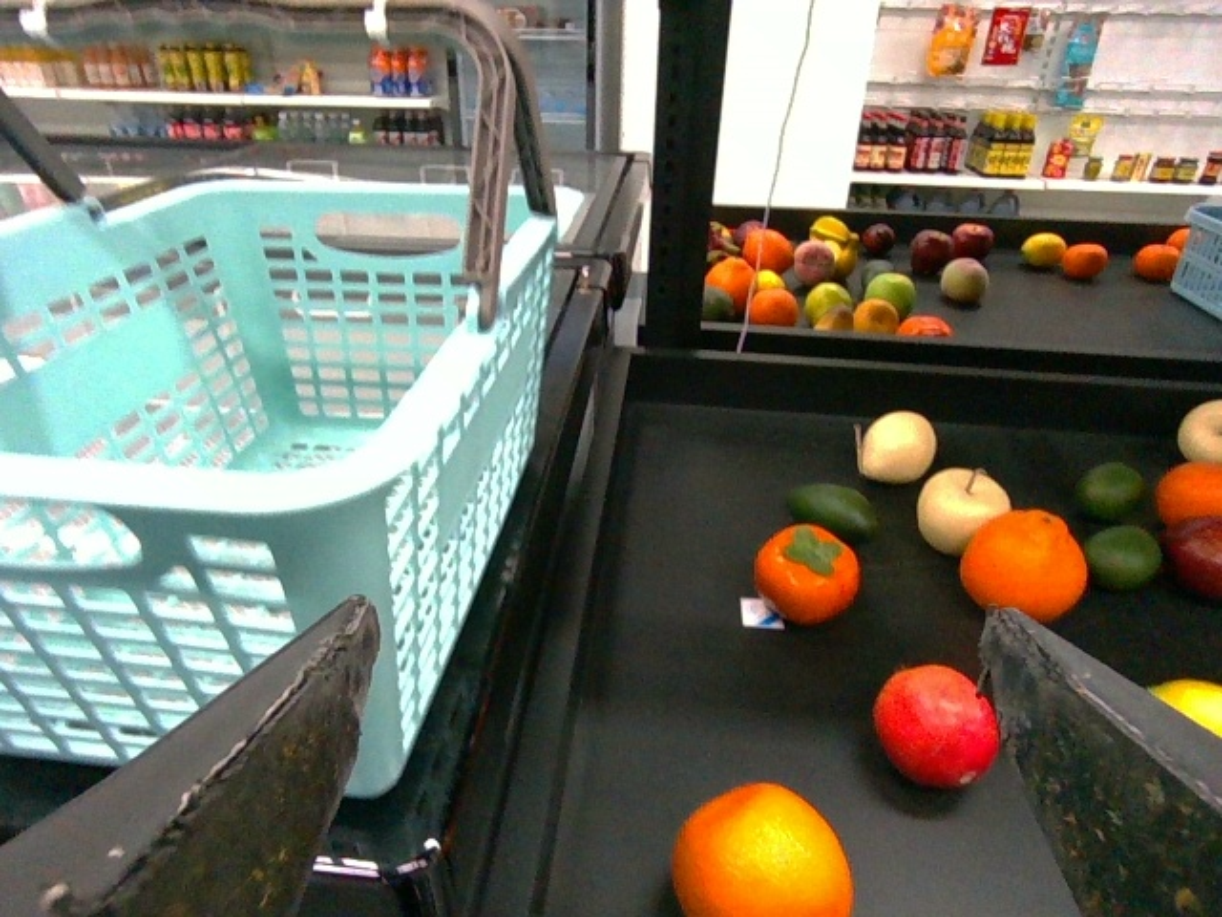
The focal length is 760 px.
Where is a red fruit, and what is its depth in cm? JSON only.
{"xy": [936, 725], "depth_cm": 49.5}
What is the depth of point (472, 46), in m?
0.280
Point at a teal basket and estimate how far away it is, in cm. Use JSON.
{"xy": [249, 383], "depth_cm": 55.1}
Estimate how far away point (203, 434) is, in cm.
50.7
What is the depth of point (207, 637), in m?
0.241
